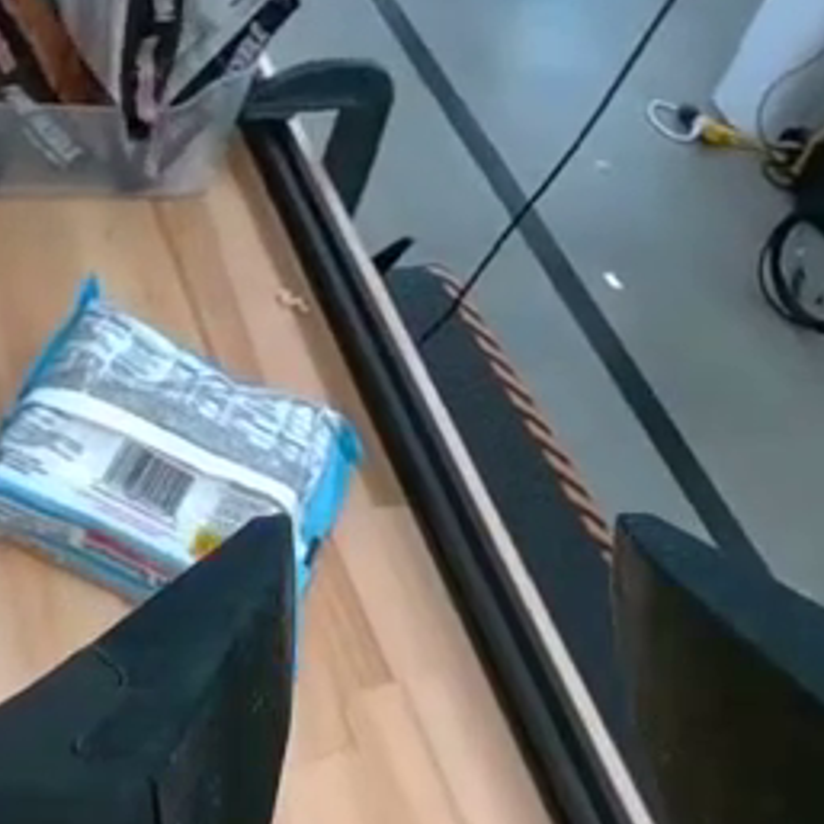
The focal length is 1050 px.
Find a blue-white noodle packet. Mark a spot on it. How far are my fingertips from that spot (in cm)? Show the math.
Where the fingertips would meet: pixel (469, 554), depth: about 10.9 cm
Blue-white noodle packet: pixel (152, 450), depth: about 39.4 cm
Forward = object depth - fingertip depth = 39.4 - 10.9 = 28.5 cm
Right of the fingertips: about -9.2 cm
Down from the fingertips: about 0.9 cm
Straight-line distance = sqrt(forward^2 + right^2 + down^2) = sqrt(28.5^2 + (-9.2)^2 + 0.9^2) = 30.0 cm
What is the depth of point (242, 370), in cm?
48.4
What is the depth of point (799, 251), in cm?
225.2
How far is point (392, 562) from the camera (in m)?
0.439
